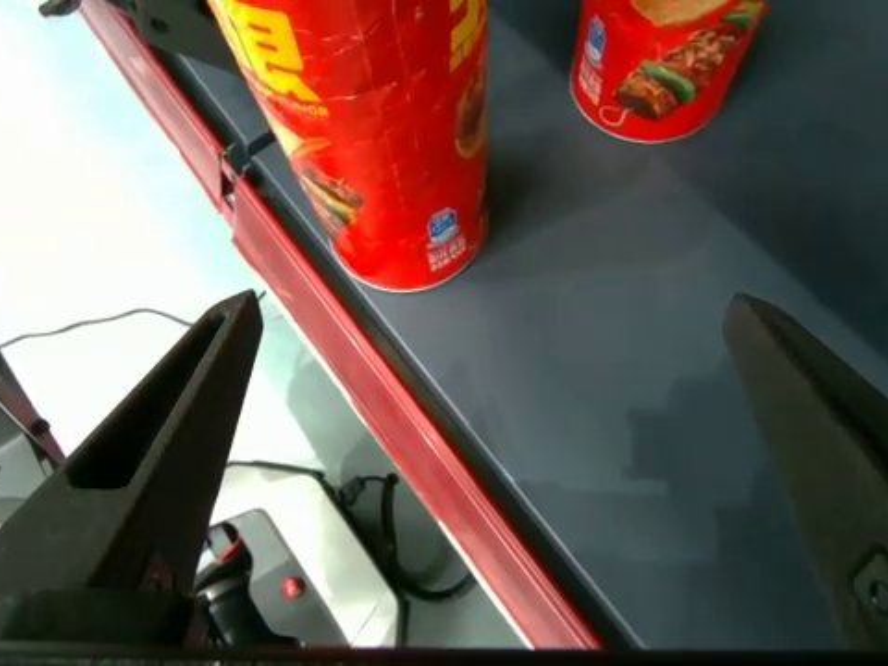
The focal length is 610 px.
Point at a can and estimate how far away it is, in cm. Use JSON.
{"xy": [661, 47], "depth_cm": 21.4}
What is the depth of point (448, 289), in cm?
24.2
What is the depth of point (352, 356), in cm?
24.4
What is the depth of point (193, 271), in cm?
131.1
